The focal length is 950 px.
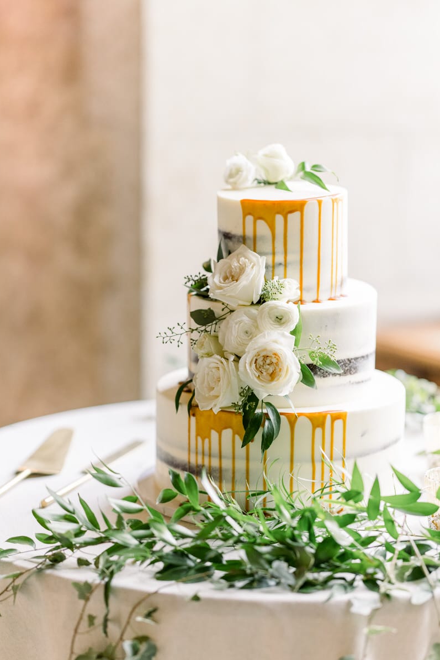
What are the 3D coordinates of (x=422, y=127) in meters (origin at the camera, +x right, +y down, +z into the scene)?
(0.68, -0.68, 3.24)

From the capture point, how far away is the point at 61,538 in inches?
46.3

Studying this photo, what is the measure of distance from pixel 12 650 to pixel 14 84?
6.71ft

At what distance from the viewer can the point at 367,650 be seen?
3.48 feet

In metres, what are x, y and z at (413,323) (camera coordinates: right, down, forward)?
(0.68, -0.02, 3.33)

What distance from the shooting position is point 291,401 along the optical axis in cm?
137

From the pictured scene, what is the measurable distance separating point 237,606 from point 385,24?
2493 mm

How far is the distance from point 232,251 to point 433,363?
1.60 m

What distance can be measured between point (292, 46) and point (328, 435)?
1988 millimetres

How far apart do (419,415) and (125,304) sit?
1384mm

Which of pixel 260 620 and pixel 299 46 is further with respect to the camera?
pixel 299 46

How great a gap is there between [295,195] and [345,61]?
1.83m

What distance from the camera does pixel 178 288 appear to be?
307cm

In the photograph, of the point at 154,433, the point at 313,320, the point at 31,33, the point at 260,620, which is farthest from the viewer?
the point at 31,33

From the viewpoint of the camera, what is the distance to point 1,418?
10.0 ft

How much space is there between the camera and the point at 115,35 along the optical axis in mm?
2874

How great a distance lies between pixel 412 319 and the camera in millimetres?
3349

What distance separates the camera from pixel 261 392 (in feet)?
4.22

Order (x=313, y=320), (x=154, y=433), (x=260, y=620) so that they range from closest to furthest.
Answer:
(x=260, y=620) < (x=313, y=320) < (x=154, y=433)

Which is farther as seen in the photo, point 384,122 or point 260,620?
point 384,122

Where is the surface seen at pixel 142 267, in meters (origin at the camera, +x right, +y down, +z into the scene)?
(-0.25, -0.20, 3.05)

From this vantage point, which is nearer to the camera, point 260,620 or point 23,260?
point 260,620

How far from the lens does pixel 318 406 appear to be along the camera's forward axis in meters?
1.39
